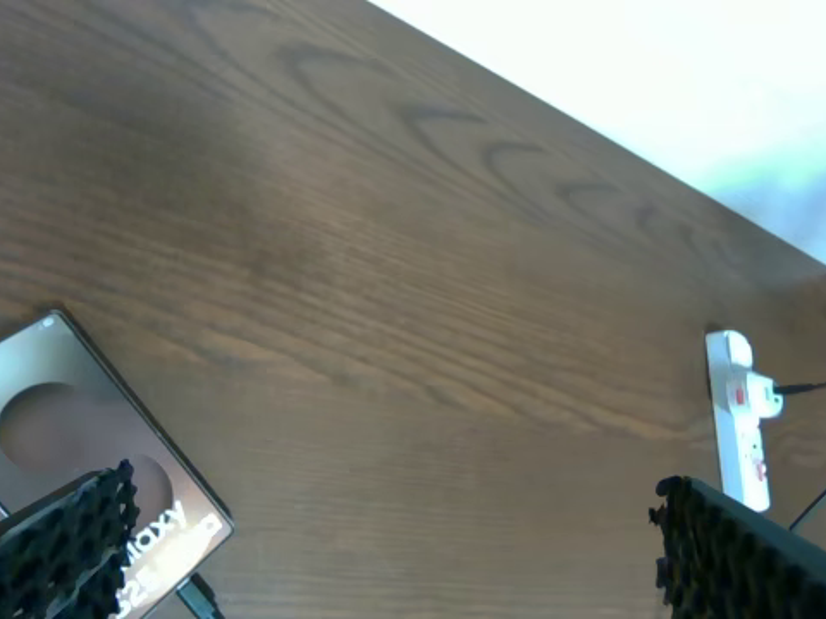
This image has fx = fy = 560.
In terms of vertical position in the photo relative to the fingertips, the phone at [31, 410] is further up.
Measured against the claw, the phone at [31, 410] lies left.
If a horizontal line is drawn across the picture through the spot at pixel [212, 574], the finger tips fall above it.
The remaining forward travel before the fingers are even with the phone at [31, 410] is 16.4cm.
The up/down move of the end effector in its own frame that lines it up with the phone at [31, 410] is 10.1cm down.
